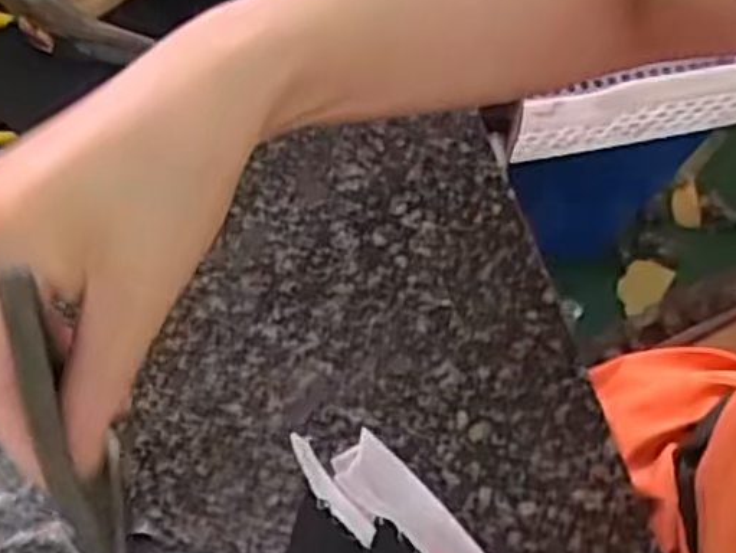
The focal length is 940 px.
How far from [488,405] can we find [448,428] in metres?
0.020

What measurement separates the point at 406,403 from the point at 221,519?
0.288 feet

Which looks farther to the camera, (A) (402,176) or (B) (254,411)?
(A) (402,176)

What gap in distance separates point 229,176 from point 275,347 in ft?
0.462

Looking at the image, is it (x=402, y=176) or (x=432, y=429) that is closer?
(x=432, y=429)

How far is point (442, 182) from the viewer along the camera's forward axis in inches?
16.84

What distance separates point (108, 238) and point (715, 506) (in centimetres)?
26.1

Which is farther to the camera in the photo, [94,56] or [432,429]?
[94,56]

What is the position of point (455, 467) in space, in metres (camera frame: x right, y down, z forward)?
(0.034, 0.076, 0.375)

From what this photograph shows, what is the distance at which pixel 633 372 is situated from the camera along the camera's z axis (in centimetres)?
52.9

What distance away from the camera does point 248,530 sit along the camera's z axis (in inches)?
13.98

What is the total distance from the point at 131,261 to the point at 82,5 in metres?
0.227

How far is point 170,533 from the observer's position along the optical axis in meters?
0.351

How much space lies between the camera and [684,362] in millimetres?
536

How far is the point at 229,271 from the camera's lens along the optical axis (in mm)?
400

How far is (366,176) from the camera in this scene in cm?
42.5

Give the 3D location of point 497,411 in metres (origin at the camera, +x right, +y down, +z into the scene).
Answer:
(0.051, 0.055, 0.386)

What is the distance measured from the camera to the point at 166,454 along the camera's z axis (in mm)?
363

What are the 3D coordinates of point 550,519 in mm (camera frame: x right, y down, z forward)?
(69, 94, 370)

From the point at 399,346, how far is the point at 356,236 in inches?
2.12

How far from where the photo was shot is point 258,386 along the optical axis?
379 mm
